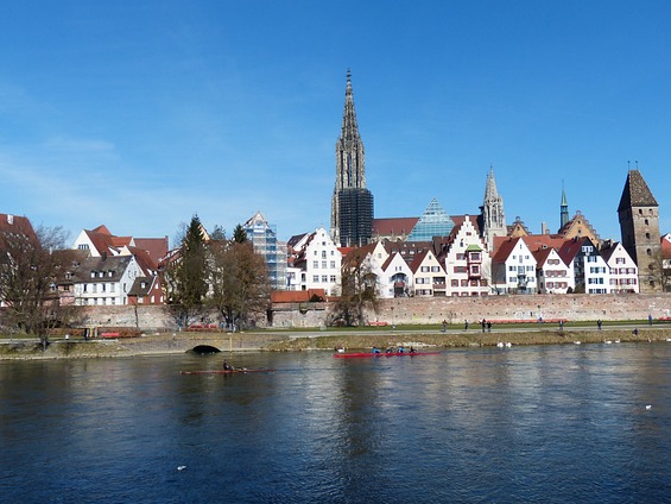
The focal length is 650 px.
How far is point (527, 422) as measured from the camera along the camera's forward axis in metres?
29.3

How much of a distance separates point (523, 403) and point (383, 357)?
25.5 metres

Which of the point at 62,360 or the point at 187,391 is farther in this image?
the point at 62,360

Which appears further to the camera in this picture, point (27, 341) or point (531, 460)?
point (27, 341)

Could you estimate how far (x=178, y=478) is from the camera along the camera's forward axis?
21.9m

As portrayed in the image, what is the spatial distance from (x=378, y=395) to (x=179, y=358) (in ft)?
97.6

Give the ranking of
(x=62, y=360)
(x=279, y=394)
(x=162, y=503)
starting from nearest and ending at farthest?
(x=162, y=503) < (x=279, y=394) < (x=62, y=360)

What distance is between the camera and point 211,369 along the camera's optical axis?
167ft

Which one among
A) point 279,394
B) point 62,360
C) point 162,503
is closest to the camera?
point 162,503

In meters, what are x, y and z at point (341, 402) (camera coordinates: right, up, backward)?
(0.32, -8.03, -34.81)

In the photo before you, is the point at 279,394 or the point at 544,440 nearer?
the point at 544,440

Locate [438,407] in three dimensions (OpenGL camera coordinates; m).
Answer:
(5.21, -7.82, -32.90)

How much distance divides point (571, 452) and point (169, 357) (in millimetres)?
45720

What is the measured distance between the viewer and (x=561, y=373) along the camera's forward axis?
43939 mm

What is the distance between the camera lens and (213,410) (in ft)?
109

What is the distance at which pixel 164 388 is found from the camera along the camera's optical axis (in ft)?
134

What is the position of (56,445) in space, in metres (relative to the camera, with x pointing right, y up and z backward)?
(-11.44, -7.92, -26.65)

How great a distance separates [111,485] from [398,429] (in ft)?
40.0

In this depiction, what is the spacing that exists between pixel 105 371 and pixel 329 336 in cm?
2331

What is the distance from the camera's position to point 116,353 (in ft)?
207

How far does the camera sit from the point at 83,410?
3359 centimetres

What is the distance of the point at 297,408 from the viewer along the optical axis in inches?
1322

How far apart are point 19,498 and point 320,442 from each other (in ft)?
36.3
